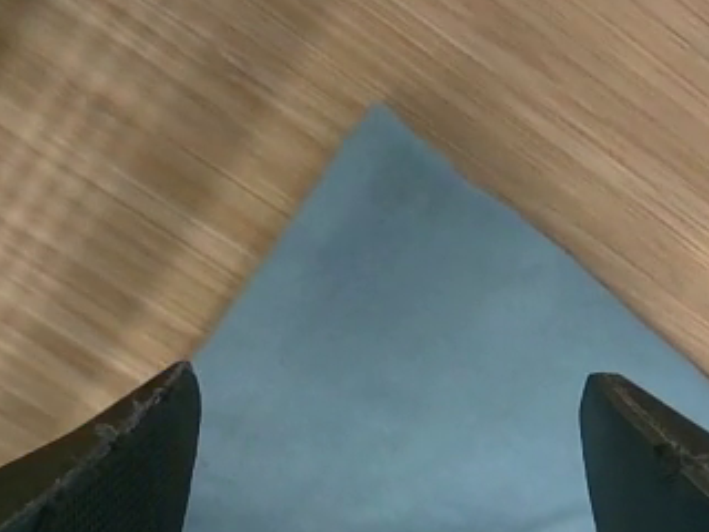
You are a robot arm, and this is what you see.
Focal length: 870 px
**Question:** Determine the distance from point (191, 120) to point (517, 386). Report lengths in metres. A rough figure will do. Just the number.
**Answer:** 0.09

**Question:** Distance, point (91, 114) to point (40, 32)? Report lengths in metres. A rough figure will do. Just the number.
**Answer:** 0.02

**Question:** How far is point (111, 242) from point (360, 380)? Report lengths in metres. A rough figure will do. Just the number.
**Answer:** 0.06

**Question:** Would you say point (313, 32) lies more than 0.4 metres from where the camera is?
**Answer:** no

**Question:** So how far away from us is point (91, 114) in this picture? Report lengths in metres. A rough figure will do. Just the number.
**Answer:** 0.19

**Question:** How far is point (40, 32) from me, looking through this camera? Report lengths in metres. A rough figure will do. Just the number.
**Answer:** 0.18

